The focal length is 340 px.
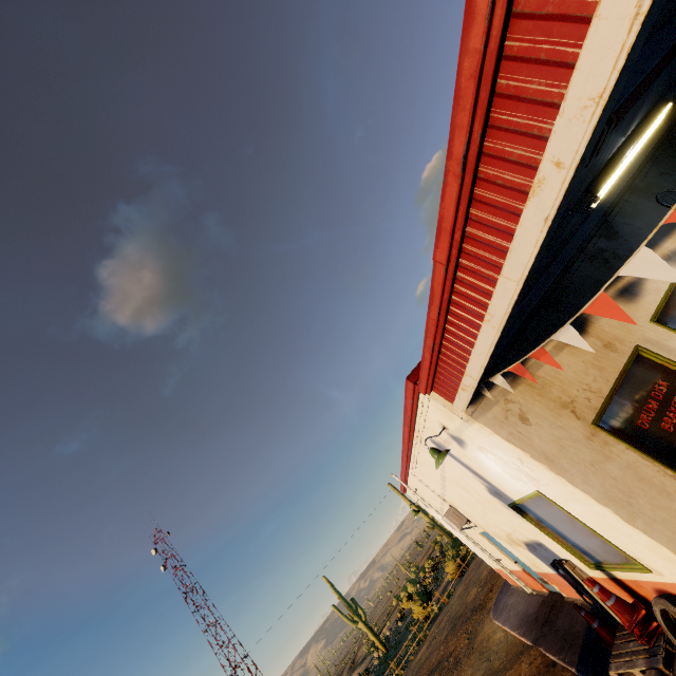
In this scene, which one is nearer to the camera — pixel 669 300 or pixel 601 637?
pixel 669 300

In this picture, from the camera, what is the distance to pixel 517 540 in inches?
319

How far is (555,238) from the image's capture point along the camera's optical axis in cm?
497

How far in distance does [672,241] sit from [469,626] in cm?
1579

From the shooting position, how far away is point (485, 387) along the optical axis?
5.49 metres

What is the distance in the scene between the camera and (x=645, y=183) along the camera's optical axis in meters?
7.49

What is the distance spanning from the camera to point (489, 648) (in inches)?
434

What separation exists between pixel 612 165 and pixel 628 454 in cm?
412

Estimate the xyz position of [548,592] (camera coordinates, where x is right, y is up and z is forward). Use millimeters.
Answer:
(5971, -7199, 9578)

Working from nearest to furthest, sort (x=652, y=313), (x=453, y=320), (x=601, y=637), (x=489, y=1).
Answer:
(x=489, y=1), (x=453, y=320), (x=652, y=313), (x=601, y=637)

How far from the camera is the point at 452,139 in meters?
2.29

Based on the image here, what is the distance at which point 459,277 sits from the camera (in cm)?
330

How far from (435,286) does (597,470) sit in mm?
3639

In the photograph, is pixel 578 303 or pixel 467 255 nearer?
pixel 467 255

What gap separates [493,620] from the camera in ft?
39.5

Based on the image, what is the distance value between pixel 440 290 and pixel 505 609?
13.7 meters

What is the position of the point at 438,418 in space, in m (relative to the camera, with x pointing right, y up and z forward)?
(1.84, -1.47, 6.17)

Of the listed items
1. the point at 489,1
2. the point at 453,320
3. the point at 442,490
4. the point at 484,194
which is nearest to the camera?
the point at 489,1

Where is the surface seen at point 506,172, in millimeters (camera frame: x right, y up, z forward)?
(1146, 1124, 2299)

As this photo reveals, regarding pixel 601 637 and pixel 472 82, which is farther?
pixel 601 637

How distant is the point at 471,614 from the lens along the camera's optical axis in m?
14.9

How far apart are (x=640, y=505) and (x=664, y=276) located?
11.9 feet

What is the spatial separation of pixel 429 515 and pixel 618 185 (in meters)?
43.4
